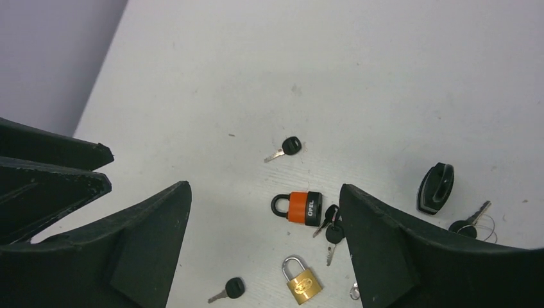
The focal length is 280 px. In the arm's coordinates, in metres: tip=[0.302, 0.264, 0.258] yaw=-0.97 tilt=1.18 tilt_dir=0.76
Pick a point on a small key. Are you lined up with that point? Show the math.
Small key: at (291, 145)
Spot straight below the gripper: (332, 214)
Gap right in the picture ≈ -0.054 m
Gap up in the picture ≈ 0.103 m
Picture right, in the arm's axes = (cos(yaw), sin(yaw)) = (cos(-0.97), sin(-0.97)) = (0.565, -0.825)
Picture up, in the arm's axes = (-sin(yaw), cos(yaw)) = (0.825, 0.565)
Move = gap right * picture right + gap up * picture up = -0.054 * (0.565, -0.825) + 0.103 * (0.825, 0.565) = (0.054, 0.103) m
New position = tip + move = (0.302, 0.264) + (0.054, 0.103) = (0.356, 0.367) m
Distance to move = sqrt(0.054^2 + 0.103^2) = 0.116 m
Lined up (within 0.02 m)? 0.116 >= 0.02, so no
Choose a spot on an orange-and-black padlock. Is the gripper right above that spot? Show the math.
Orange-and-black padlock: at (303, 213)
Spot straight below the gripper: (332, 214)
Gap right in the picture ≈ -0.036 m
Gap up in the picture ≈ 0.002 m
Picture right, in the arm's axes = (cos(yaw), sin(yaw)) = (cos(-0.97), sin(-0.97)) = (0.565, -0.825)
Picture up, in the arm's axes = (-sin(yaw), cos(yaw)) = (0.825, 0.565)
Move = gap right * picture right + gap up * picture up = -0.036 * (0.565, -0.825) + 0.002 * (0.825, 0.565) = (-0.019, 0.031) m
New position = tip + move = (0.302, 0.264) + (-0.019, 0.031) = (0.283, 0.295) m
Distance to move = sqrt((-0.019)^2 + 0.031^2) = 0.036 m
Lined up (within 0.02 m)? 0.036 >= 0.02, so no
